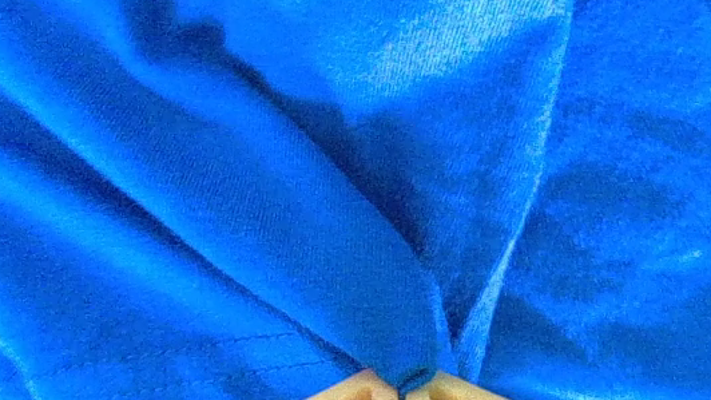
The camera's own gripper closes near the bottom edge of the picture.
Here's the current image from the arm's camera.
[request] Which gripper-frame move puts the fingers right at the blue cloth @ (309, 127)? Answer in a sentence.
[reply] In the end effector's own frame, reaching the blue cloth takes a move of 1.7 cm left, 4.1 cm up and 2.7 cm forward.
